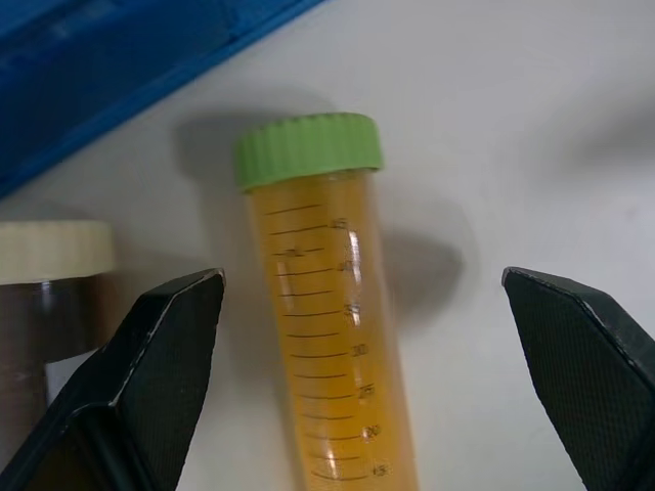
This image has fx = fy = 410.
In this picture, how far from the camera is the brown tube at <49, 297>? (in cm) Digits only. 9.3
How far would I have to move to get from the brown tube at <49, 297> to the spot at <553, 410> in a straight line? (in cm) Digits only. 11.2
i need the depth for the loose yellow tube at <334, 338>
(in cm) Digits only. 9.3
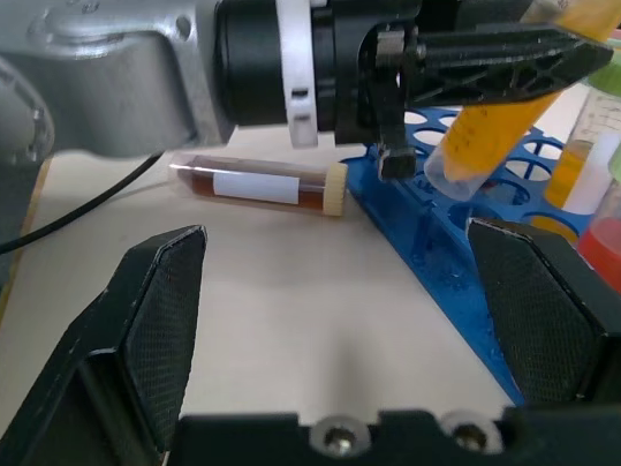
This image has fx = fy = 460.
In this picture, how far from the camera is the spot at <90, 49>? (in cm) Digits only. 14.0
How far would I have to move to get from the brown tube at <254, 181> to the spot at <20, 330> in a straight line? (in cm) Digits only. 14.3
i need the depth for the spot at <4, 393>
(in cm) Digits only. 18.1
